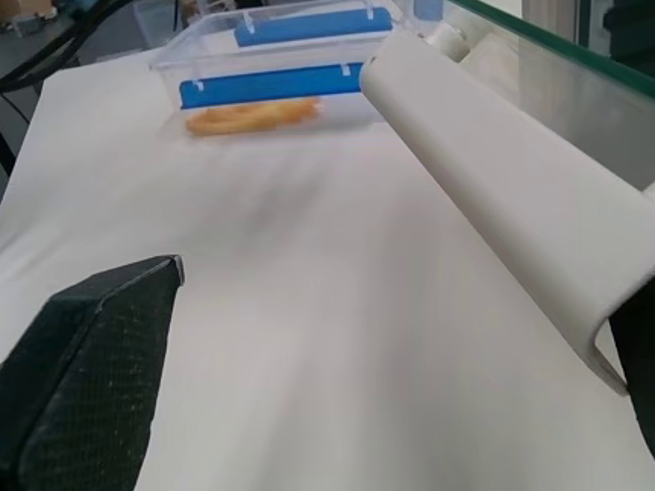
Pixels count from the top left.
In this photo, does pixel x=29, y=481 lie less than 7.9 cm from the point the shot was taken from? (yes/no) -> Yes.
What is the range offset of pixel x=446, y=167 behind pixel x=540, y=229? -> Roughly 3.2 cm.
Please tell me the depth of pixel x=332, y=226 as seen from the camera. -> Pixel x=332, y=226 sits about 33.9 cm away.
